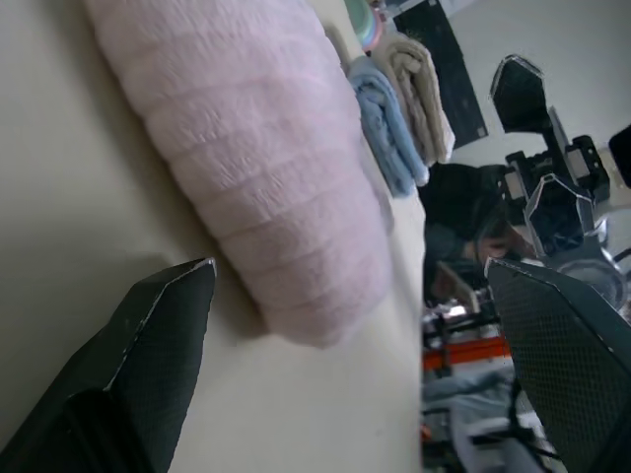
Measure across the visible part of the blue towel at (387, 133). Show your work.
Real size ≈ 16.5 cm
Edge pixels: (356, 59), (412, 190)
Size in pixels = √((412 - 356)² + (190 - 59)²) = 142 px
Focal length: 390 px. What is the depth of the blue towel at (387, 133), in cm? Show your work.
Depth = focal length × real size / size in pixels = 390 × 16.5 / 142 = 45.3 cm
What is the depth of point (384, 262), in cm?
13.2
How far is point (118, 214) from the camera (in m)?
0.09
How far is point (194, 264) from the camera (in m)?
0.09
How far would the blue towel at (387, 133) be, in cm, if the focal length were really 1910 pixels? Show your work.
Depth = focal length × real size / size in pixels = 1910 × 16.5 / 142 = 221.9 cm
